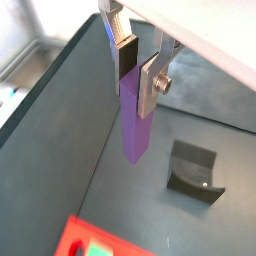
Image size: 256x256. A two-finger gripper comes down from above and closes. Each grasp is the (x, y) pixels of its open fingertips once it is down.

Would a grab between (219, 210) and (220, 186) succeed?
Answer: No

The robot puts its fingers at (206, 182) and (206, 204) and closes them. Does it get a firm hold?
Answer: Yes

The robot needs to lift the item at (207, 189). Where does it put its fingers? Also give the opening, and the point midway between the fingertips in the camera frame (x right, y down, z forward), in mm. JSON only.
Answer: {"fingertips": [[199, 204], [200, 181]], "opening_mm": 48, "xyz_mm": [190, 120, 393]}

